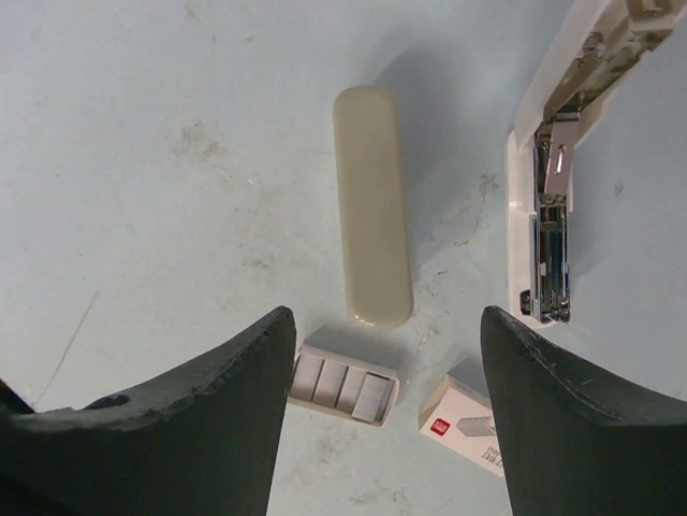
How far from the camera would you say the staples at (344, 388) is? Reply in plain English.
It's about 24.9 cm away.

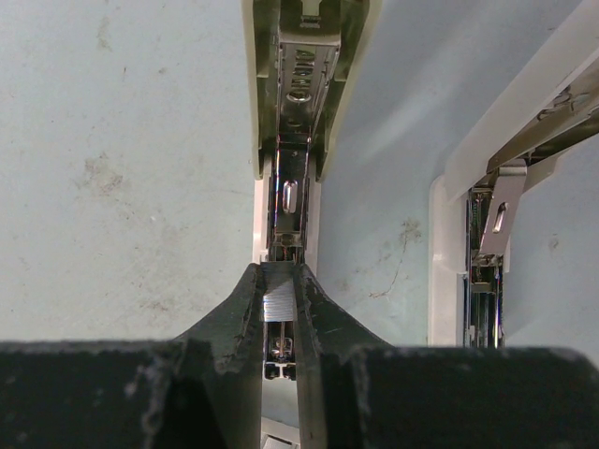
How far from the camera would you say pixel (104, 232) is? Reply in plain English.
It's about 18.6 cm away.

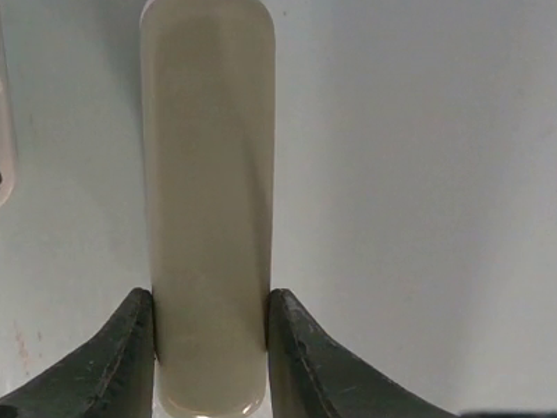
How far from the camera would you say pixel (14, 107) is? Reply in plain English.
It's about 15.9 cm away.

